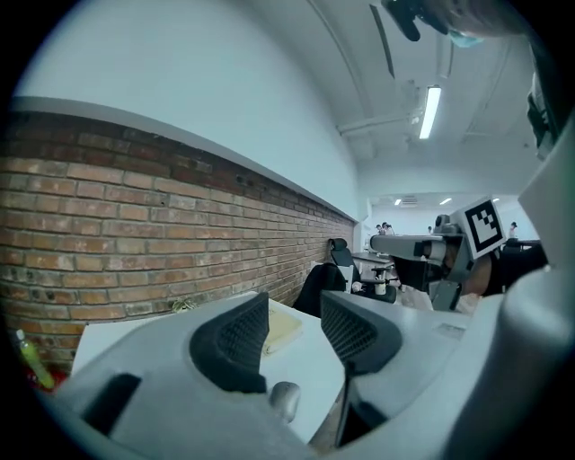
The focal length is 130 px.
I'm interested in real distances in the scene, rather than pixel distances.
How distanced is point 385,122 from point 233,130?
2.207 meters

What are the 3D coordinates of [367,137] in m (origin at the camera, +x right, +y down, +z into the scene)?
(1.524, -1.823, 2.205)

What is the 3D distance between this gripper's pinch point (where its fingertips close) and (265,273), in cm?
78.2

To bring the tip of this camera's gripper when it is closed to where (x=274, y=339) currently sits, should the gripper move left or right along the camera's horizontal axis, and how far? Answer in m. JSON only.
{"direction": "left", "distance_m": 0.054}

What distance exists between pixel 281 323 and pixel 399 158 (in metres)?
3.944

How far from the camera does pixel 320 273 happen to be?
0.944m

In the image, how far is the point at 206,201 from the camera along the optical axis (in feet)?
1.772

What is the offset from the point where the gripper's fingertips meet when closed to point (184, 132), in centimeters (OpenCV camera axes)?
(-37.4, -38.3, 22.8)

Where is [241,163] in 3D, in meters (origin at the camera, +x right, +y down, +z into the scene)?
(-0.240, -0.315, 0.599)

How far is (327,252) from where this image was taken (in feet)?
5.590

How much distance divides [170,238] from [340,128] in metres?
2.456

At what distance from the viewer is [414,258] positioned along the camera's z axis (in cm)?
14.0

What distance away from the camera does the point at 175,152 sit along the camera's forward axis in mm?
411

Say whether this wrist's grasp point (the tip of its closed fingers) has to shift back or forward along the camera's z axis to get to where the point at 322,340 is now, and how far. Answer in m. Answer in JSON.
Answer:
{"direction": "forward", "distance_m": 0.252}

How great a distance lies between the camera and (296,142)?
2.883 ft

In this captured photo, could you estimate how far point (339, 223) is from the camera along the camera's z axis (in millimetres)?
2127

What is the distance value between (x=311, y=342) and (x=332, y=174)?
5.168ft

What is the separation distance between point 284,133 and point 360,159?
318.1 cm

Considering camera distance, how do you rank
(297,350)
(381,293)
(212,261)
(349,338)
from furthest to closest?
(381,293), (212,261), (297,350), (349,338)

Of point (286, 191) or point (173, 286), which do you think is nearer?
point (173, 286)

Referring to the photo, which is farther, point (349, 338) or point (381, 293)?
point (381, 293)

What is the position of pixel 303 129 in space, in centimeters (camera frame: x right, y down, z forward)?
(10.0, -79.4, 95.4)

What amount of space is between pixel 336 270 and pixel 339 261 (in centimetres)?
62.4

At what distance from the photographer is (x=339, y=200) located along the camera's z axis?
168.3cm

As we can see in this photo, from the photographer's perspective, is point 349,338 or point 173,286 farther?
point 173,286

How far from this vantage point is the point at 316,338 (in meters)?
0.372

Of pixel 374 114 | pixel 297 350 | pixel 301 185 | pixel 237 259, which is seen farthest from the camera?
pixel 374 114
